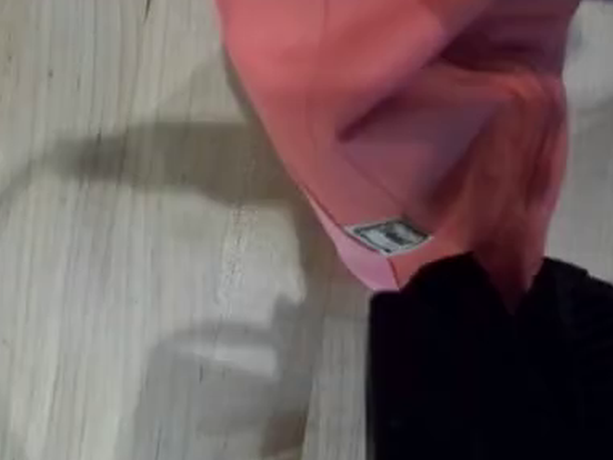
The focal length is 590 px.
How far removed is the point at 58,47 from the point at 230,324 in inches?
5.31

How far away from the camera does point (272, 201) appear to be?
0.837 feet

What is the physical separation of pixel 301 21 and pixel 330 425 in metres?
0.172

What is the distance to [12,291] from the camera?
251 millimetres

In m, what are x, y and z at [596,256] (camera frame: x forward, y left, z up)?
(0.262, -0.135, -0.012)

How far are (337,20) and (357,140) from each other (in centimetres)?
3.3

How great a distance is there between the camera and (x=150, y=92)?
252mm

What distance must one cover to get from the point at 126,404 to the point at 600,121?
24.5cm

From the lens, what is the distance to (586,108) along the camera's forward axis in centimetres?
26.1

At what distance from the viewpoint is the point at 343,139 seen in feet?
0.546

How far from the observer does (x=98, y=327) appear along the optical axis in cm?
25.3

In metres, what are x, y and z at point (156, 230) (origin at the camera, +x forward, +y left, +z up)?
(0.253, 0.062, 0.000)

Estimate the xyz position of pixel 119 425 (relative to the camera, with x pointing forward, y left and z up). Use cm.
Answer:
(25.4, 7.8, -8.2)

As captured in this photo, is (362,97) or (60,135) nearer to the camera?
(362,97)

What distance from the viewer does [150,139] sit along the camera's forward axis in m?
0.252

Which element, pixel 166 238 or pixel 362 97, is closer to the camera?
pixel 362 97

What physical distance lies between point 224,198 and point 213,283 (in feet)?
0.120

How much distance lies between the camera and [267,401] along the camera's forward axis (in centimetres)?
25.7

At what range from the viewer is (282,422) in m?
0.257

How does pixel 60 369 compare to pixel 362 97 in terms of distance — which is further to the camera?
pixel 60 369
